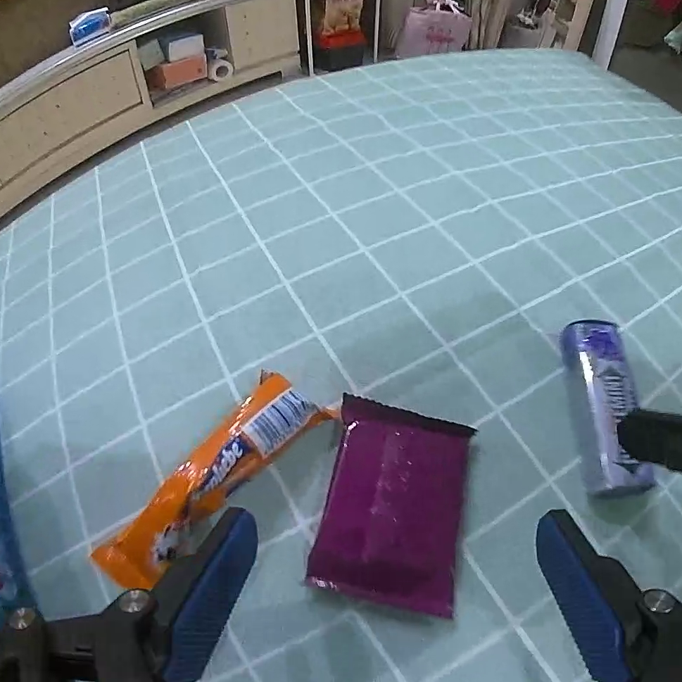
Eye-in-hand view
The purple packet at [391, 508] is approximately 5 cm in width.
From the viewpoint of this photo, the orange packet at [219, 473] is 14 cm away.
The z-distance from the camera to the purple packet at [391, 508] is 15 cm.
